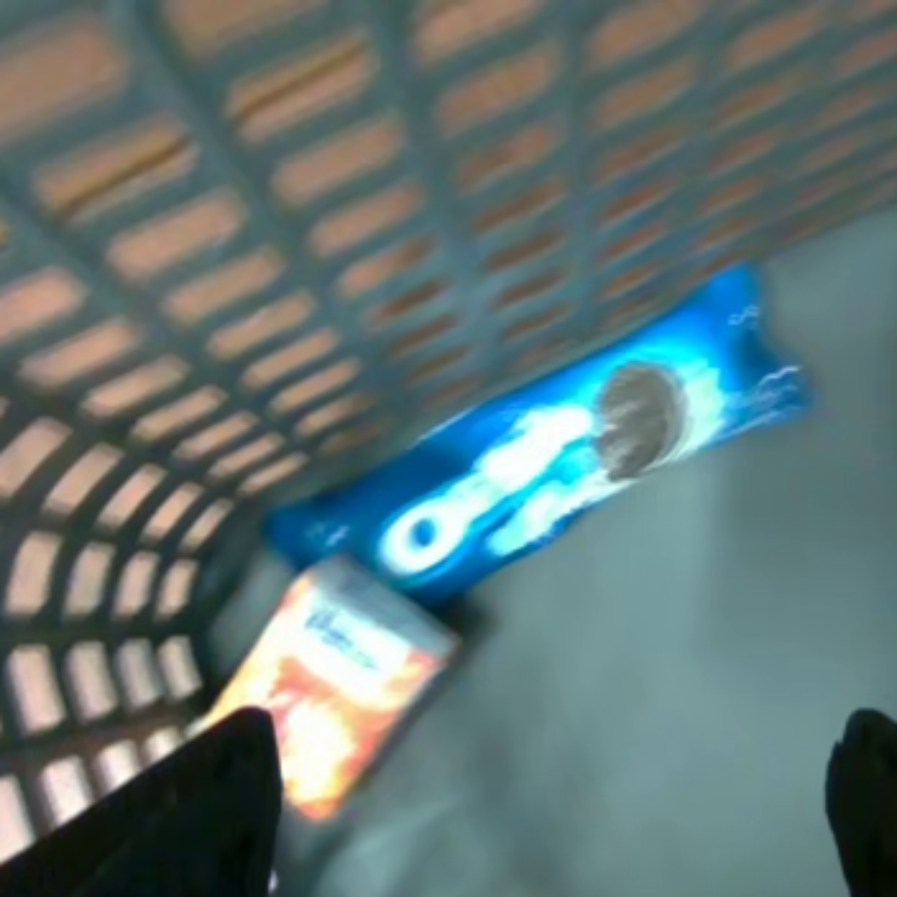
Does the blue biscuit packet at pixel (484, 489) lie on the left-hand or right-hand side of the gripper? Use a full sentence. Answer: Relative to the end effector, the blue biscuit packet at pixel (484, 489) falls on the left.
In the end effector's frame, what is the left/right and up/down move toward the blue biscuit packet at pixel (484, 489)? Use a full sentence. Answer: The sideways and vertical offset from the gripper's axis to the blue biscuit packet at pixel (484, 489) is 24mm to the left and 69mm down.
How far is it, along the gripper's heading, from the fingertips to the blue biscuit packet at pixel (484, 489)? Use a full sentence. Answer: Counting only the direction the gripper points, the blue biscuit packet at pixel (484, 489) is ahead of the jaw tips by 194mm.
